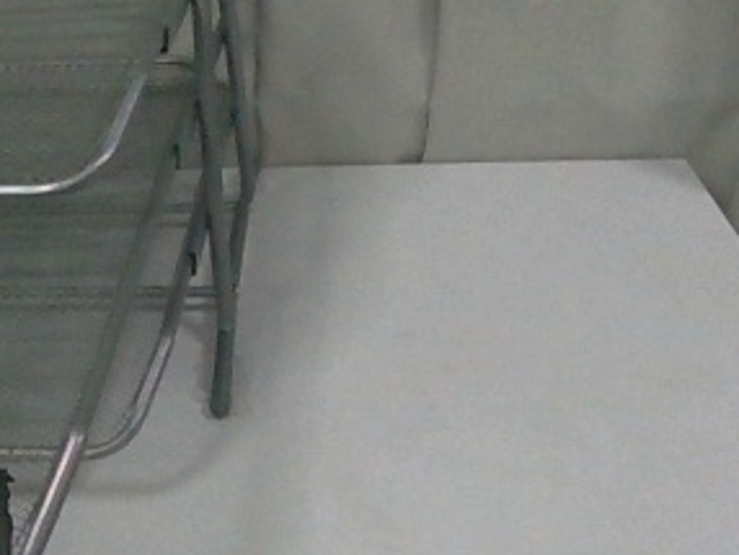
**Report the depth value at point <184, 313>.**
59.4cm.

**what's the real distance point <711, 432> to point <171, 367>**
27.7cm.

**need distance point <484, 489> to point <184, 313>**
21.1cm.

